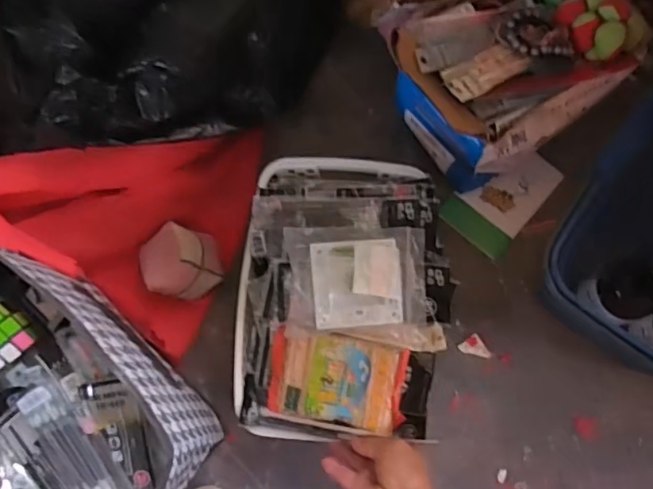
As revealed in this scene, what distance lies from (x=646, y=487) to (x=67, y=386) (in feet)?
2.089

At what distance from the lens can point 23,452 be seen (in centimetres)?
56.8

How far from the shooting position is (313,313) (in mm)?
548

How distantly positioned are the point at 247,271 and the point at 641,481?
501 mm

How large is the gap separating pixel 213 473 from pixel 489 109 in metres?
0.510

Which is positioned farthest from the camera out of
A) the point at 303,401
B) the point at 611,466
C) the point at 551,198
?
the point at 551,198

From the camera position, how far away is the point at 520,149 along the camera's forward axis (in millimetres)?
611

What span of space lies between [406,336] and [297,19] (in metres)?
0.357

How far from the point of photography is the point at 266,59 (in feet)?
2.052

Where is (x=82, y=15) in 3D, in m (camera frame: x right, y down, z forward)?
(-0.211, -0.197, 0.533)

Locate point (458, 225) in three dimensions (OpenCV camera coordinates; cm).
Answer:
(16.9, -2.2, 70.7)

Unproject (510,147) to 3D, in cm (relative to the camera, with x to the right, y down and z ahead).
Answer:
(19.9, -10.2, 60.1)

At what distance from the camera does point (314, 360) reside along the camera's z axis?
541 mm

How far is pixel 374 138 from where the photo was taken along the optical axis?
734 mm

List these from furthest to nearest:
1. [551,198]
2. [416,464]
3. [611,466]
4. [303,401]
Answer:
[551,198], [611,466], [303,401], [416,464]

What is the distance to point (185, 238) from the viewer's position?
2.170 ft

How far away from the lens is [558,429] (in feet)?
2.024

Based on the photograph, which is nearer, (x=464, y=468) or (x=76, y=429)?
(x=76, y=429)

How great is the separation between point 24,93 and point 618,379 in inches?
29.82

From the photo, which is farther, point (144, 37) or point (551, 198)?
point (551, 198)

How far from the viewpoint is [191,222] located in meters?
0.702

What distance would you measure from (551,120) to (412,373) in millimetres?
310

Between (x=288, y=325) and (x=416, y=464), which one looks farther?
(x=288, y=325)
